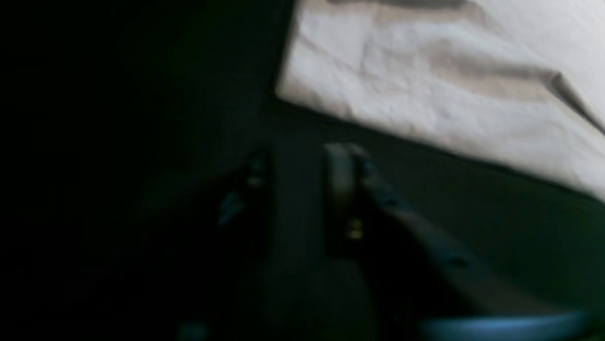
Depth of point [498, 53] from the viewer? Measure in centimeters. I'd say 22.7cm.
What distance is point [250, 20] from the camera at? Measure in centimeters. I'd estimate 16.9cm.
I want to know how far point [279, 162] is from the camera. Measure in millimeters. The camera is 163mm from point [279, 162].
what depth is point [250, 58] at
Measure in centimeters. Roughly 16.6cm from the viewpoint.
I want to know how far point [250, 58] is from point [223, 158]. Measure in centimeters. 6.5cm or so.
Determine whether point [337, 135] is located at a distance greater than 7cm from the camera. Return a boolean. True
